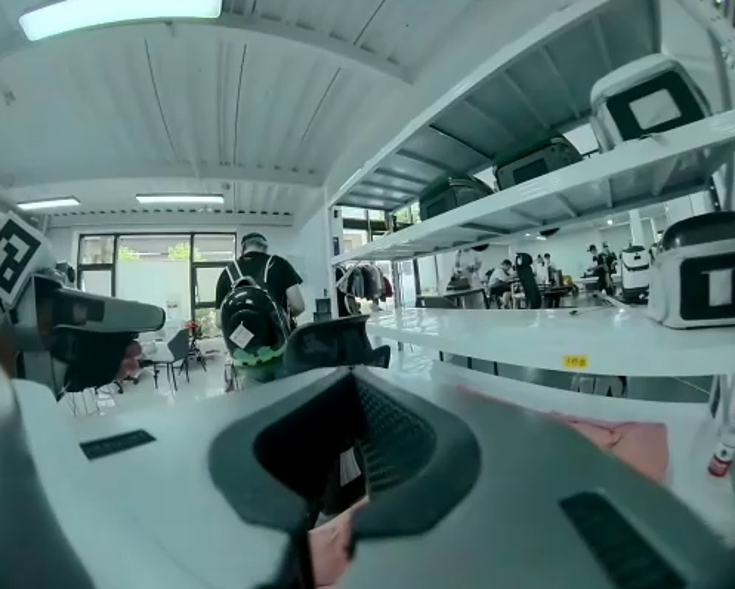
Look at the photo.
**Question:** Which one's nearer, the surface at (170, 101) or the surface at (312, 261)?
(1) the surface at (170, 101)
(2) the surface at (312, 261)
**Answer:** (1) the surface at (170, 101)

**Question:** Estimate the depth separation of the surface at (432, 284) relative to the surface at (277, 194).
(1) 1.81 m
(2) 1.09 m
(3) 3.00 m
**Answer:** (3) 3.00 m

**Question:** Camera-to-surface at (297, 167) range?
(1) 0.88 m
(2) 1.53 m
(3) 2.66 m
(4) 0.50 m
**Answer:** (3) 2.66 m

**Question:** Is it the surface at (148, 290) or the surface at (394, 54) that's farther from the camera?
(1) the surface at (148, 290)
(2) the surface at (394, 54)
**Answer:** (1) the surface at (148, 290)

**Question:** What distance is there between the surface at (148, 290) and the surface at (297, 167)?
(1) 0.62 m
(2) 1.11 m
(3) 3.57 m
(4) 1.99 m
**Answer:** (3) 3.57 m

